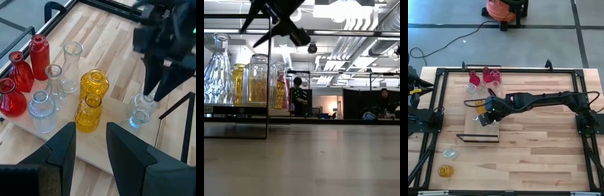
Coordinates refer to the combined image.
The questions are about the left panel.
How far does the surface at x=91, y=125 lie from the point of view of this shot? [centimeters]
About 42.4 cm
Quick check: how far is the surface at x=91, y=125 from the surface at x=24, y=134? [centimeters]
About 18.6 cm
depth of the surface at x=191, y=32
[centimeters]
About 29.7 cm
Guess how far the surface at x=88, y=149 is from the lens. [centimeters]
About 42.7 cm
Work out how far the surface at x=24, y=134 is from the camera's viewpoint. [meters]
About 0.455 m
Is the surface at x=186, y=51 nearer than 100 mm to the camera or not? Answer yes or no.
No
